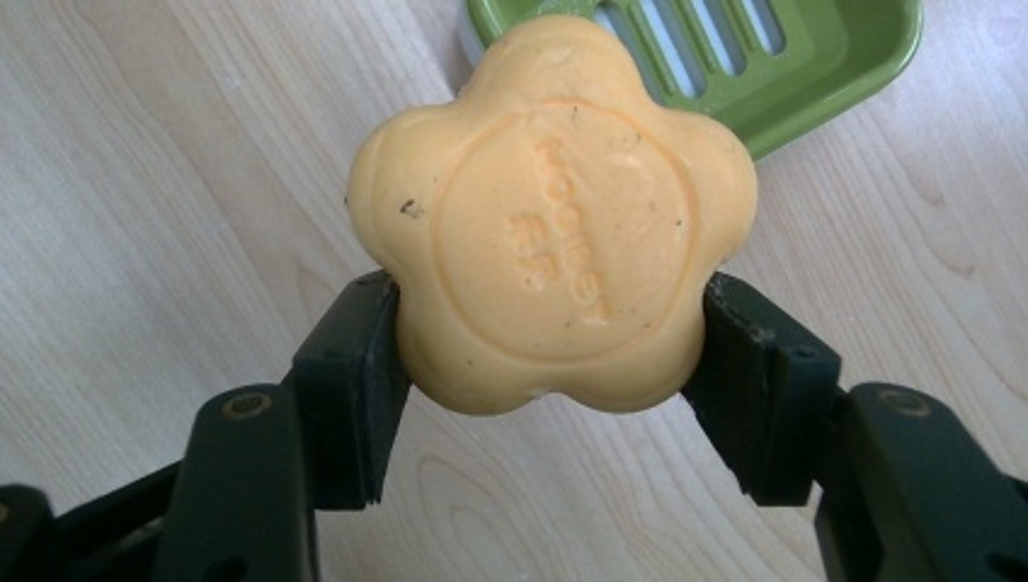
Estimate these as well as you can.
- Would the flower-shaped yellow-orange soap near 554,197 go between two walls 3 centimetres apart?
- no
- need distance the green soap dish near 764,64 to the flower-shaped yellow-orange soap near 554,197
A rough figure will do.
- 0.15 metres
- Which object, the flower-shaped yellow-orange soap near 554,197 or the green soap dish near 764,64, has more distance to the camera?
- the green soap dish
